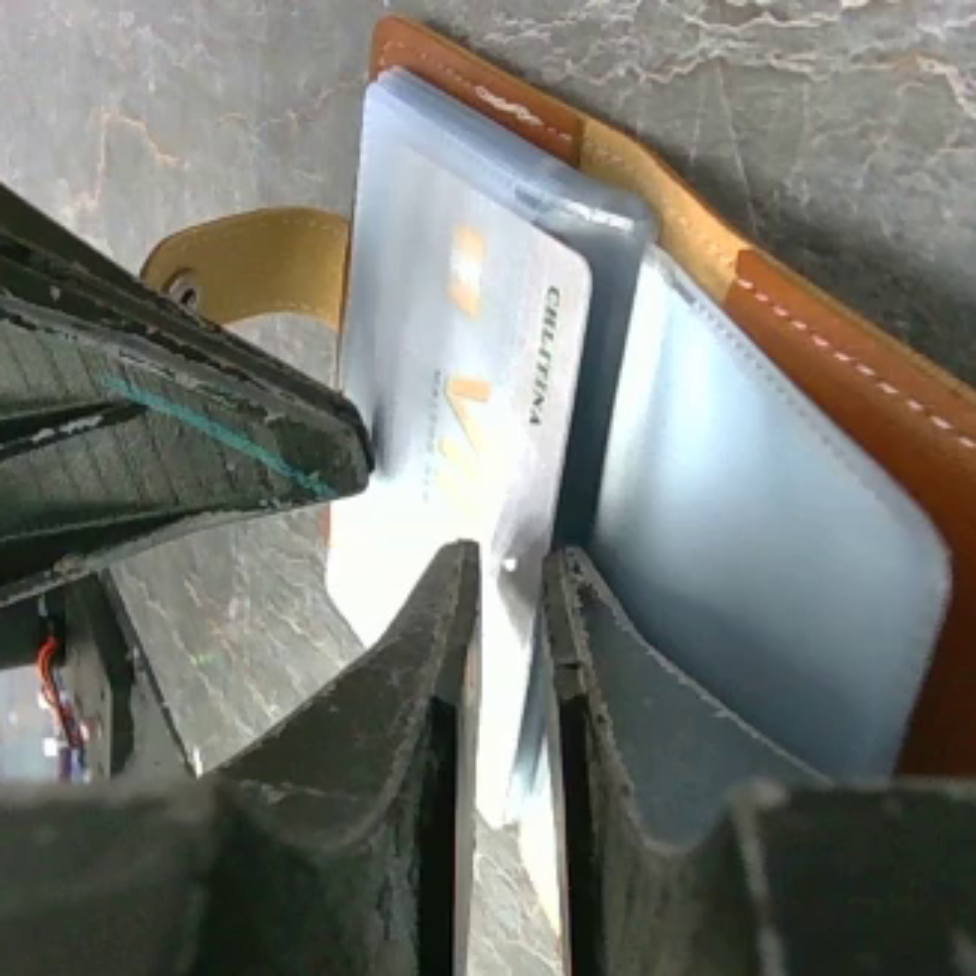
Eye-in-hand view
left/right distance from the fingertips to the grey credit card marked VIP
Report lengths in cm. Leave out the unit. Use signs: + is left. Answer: 0.5
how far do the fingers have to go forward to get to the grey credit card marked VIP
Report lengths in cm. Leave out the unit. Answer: 3.1
